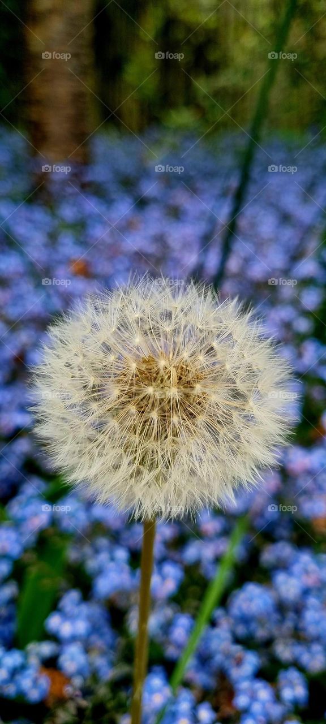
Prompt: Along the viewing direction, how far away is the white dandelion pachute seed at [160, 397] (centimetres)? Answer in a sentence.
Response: I'd estimate 14.2 cm.

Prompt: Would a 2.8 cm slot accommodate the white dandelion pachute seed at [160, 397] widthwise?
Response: No.

